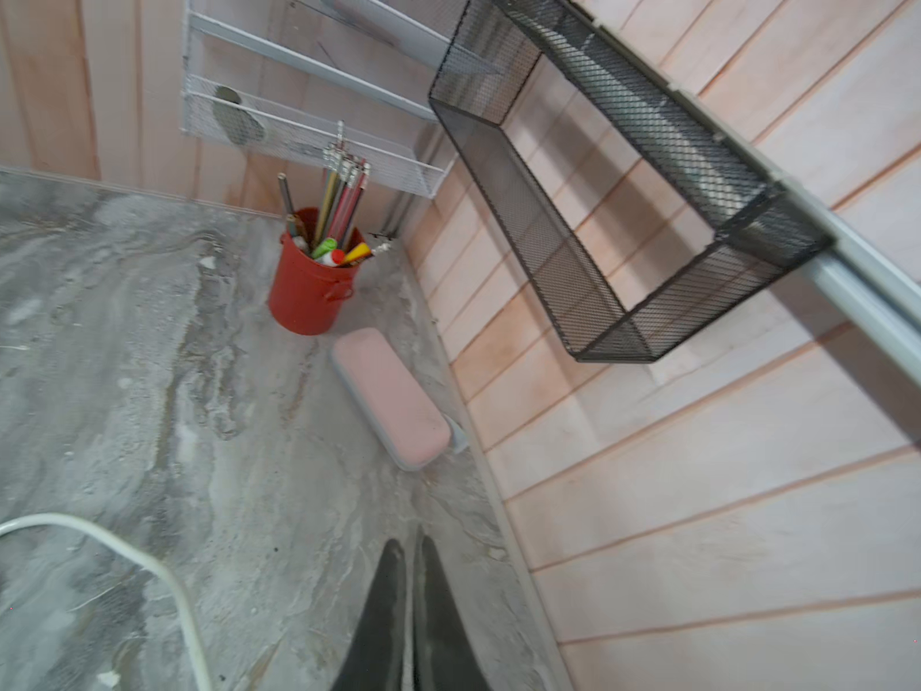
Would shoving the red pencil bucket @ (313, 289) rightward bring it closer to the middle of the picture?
yes

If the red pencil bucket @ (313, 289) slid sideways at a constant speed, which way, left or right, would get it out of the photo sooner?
left

